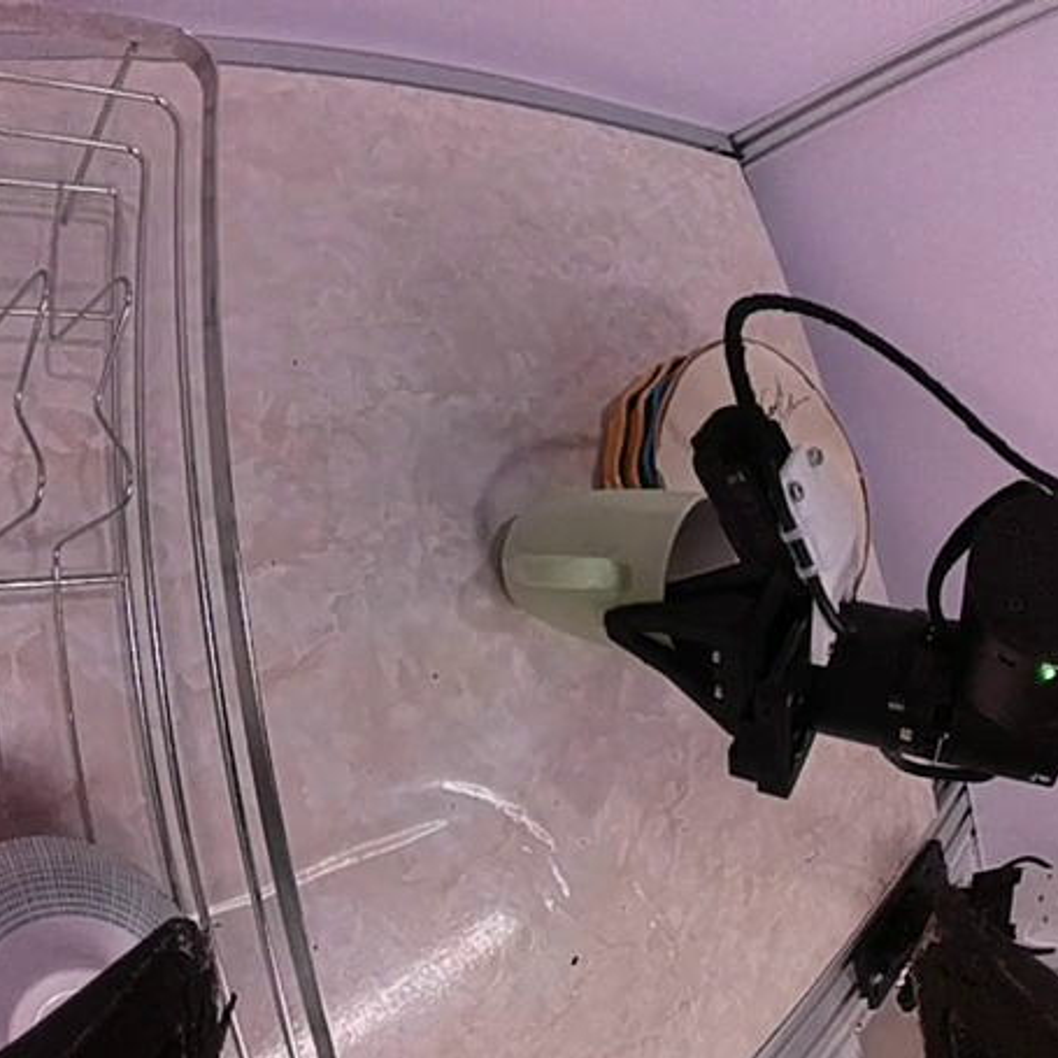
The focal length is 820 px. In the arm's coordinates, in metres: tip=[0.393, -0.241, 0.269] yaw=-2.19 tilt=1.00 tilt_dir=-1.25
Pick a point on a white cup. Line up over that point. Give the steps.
White cup: at (26, 942)
Where the gripper would land: (118, 842)
Gap right in the picture ≈ -0.045 m
Gap up in the picture ≈ -0.028 m
Picture right, in the arm's axes = (cos(yaw), sin(yaw)) = (cos(-2.19), sin(-2.19)) = (-0.580, -0.814)
Picture up, in the arm's axes = (-sin(yaw), cos(yaw)) = (0.814, -0.580)
Move = gap right · picture right + gap up · picture up = -0.045 · (-0.580, -0.814) + (-0.028) · (0.814, -0.580) = (0.003, 0.053) m
Target = tip + move = (0.393, -0.241) + (0.003, 0.053) = (0.396, -0.188) m
Distance to move = √(0.003² + 0.053²) = 0.053 m
Lined up before moving (within 0.02 m)? 0.053 ≥ 0.02, so no
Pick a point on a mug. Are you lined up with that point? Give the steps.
Mug: at (596, 568)
Where the gripper would land: (118, 842)
Gap right in the picture ≈ 0.183 m
Gap up in the picture ≈ 0.126 m
Picture right, in the arm's axes = (cos(yaw), sin(yaw)) = (cos(-2.19), sin(-2.19)) = (-0.580, -0.814)
Picture up, in the arm's axes = (-sin(yaw), cos(yaw)) = (0.814, -0.580)
Move = gap right · picture right + gap up · picture up = 0.183 · (-0.580, -0.814) + 0.126 · (0.814, -0.580) = (-0.004, -0.222) m
Target = tip + move = (0.393, -0.241) + (-0.004, -0.222) = (0.389, -0.463) m
Distance to move = √((-0.004)² + (-0.222)²) = 0.222 m
Lined up (within 0.02 m)? 0.222 ≥ 0.02, so no
